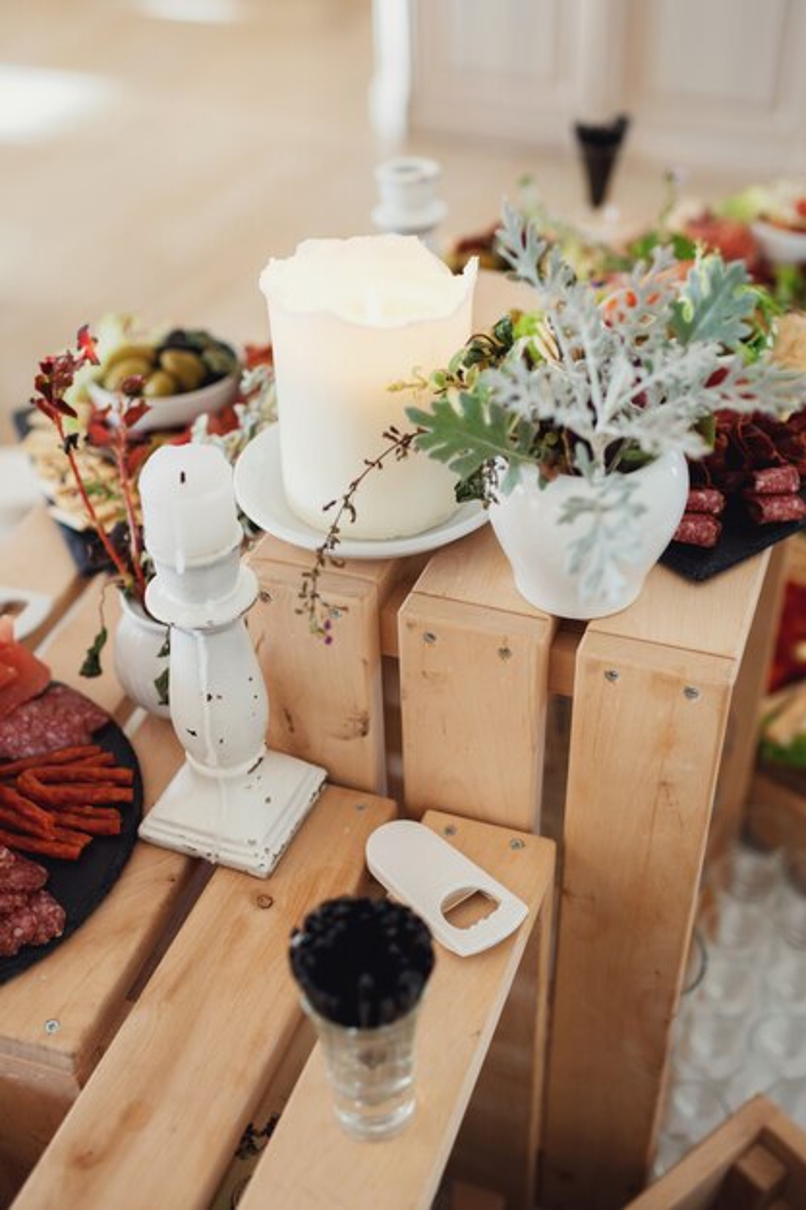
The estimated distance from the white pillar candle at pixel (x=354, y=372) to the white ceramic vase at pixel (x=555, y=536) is twelve centimetres.
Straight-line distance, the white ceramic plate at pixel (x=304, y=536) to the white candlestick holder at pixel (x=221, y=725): ten centimetres.
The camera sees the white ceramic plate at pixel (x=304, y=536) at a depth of ninety-four centimetres.
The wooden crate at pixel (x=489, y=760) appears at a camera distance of ninety-seven centimetres.
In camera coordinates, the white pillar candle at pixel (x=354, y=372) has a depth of eighty-nine centimetres.
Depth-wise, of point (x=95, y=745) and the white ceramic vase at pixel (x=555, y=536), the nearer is the white ceramic vase at pixel (x=555, y=536).
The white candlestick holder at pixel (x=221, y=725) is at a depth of ninety-five centimetres.
